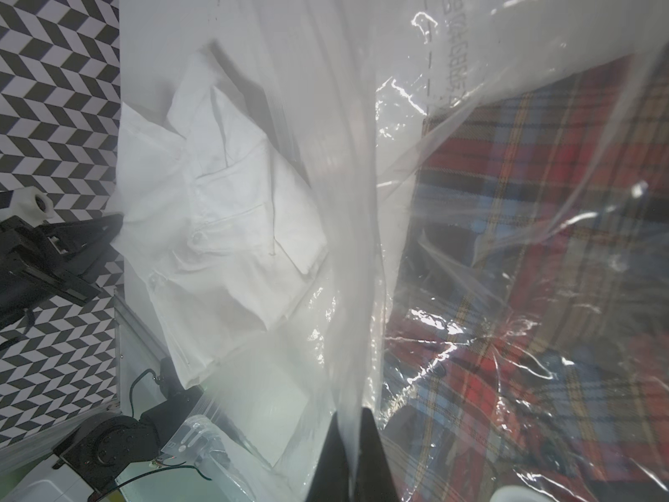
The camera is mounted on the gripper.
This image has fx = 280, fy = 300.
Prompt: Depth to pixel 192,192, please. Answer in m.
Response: 0.321 m

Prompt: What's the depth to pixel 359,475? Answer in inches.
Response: 2.5 in

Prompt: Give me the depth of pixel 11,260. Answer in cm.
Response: 26.1 cm

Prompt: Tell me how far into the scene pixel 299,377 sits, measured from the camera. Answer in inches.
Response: 11.8 in

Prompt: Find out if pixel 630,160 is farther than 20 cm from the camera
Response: no

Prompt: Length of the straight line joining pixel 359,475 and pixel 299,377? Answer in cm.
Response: 25.3 cm

